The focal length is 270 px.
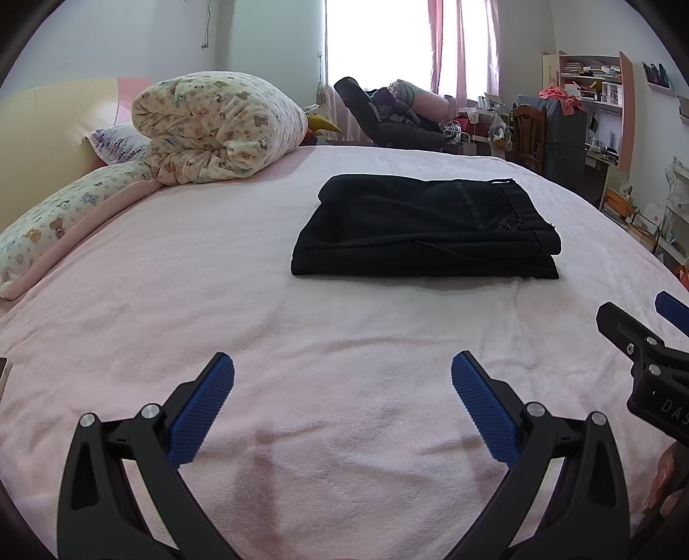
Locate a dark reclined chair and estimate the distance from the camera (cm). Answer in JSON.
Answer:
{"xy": [387, 116], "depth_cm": 146.3}

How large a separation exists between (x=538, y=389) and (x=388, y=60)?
102.65 inches

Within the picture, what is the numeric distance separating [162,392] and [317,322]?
13.1 centimetres

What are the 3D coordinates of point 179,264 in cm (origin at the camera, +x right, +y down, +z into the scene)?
(-20.4, -2.2, 28.4)

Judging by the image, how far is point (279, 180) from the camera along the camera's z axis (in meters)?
0.61

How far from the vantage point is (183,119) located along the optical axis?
559mm

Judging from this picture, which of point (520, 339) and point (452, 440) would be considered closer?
point (452, 440)

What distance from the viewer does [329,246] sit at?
28.2 centimetres

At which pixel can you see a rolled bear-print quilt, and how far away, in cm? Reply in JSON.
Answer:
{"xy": [215, 129], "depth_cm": 58.3}

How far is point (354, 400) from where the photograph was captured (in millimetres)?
145

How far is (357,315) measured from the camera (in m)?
0.21

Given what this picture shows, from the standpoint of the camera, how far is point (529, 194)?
0.66 m

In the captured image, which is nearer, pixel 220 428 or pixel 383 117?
pixel 220 428

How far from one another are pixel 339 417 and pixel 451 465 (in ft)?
0.23

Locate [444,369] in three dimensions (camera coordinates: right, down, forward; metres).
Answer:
(0.069, 0.060, 0.166)

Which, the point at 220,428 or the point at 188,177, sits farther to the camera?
the point at 188,177

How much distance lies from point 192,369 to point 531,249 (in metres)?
0.37

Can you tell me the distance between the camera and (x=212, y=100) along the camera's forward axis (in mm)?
530

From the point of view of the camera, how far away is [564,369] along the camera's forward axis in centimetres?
15.3
